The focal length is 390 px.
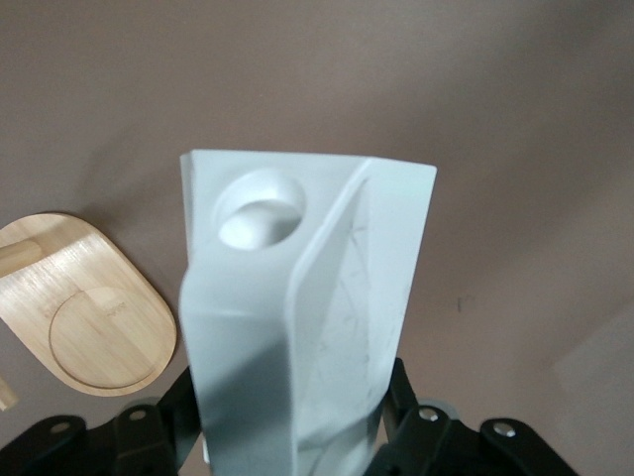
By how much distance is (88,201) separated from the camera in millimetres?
396

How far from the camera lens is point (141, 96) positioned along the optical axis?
15.29 inches

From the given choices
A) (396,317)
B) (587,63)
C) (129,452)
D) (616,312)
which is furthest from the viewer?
(616,312)

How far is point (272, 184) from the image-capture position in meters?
0.104

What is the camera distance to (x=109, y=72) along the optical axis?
379 millimetres

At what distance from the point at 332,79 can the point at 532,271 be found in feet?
1.202

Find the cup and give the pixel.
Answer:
(306, 308)

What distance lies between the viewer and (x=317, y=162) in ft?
0.345

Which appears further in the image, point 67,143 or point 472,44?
point 472,44

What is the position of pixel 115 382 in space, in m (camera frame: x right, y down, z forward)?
(-0.229, 0.157, 0.427)

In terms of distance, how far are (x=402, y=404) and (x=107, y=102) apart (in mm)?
404

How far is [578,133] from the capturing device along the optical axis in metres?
0.498

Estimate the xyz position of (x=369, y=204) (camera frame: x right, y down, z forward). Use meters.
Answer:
(0.016, -0.012, 0.125)

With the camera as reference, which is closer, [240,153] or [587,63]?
[240,153]

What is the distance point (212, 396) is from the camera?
10.0cm

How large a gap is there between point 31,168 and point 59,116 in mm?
59

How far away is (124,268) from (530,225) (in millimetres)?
501

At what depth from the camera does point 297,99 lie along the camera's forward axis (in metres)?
0.420
